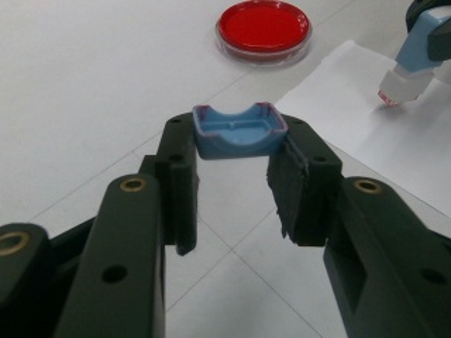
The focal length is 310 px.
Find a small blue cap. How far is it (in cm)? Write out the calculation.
Pixel: (238, 130)
Edge pixels: (195, 133), (287, 129)
Apparent span = √((287 - 195)² + (133 - 129)²) = 92 px
Real span ≈ 3.1 cm
Distance = focal length · real span / apparent span = 310 · 3.1 / 92 = 10.4 cm
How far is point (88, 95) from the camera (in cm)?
23.4
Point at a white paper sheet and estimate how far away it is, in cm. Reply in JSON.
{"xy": [434, 141], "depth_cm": 19.4}
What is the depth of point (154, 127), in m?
0.212
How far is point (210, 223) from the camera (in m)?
0.168
